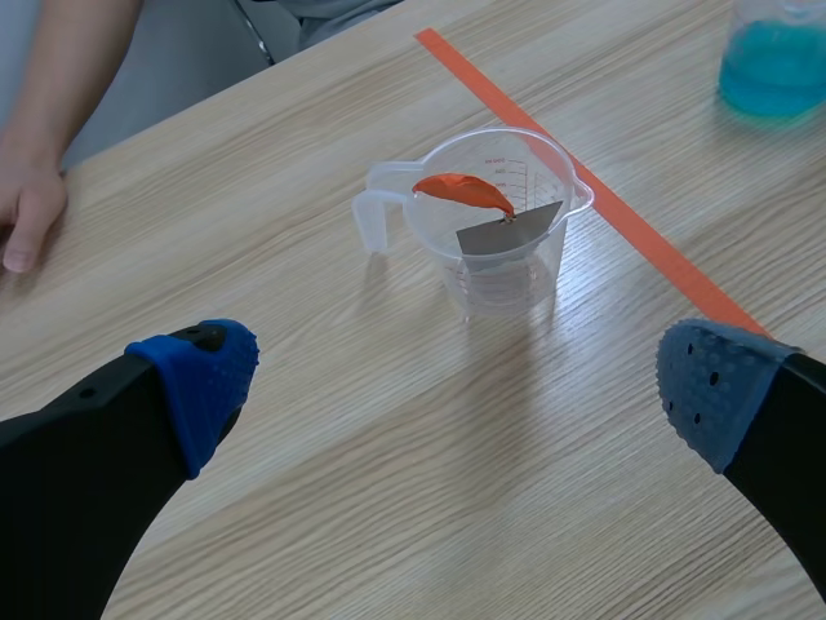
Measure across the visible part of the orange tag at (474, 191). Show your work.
True span ≈ 4.5 cm
Opposite edges: (425, 178), (508, 201)
Span in pixels = sqrt((508 - 425)^2 + (201 - 178)^2) = 86 px
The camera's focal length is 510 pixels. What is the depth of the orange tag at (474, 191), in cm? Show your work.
Depth = focal length * true span / span in pixels = 510 * 4.5 / 86 = 26.7 cm
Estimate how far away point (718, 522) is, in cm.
25.6
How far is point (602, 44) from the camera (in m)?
0.436
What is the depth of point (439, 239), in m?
0.271
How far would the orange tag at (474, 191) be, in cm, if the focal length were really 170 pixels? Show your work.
Depth = focal length * true span / span in pixels = 170 * 4.5 / 86 = 8.9 cm
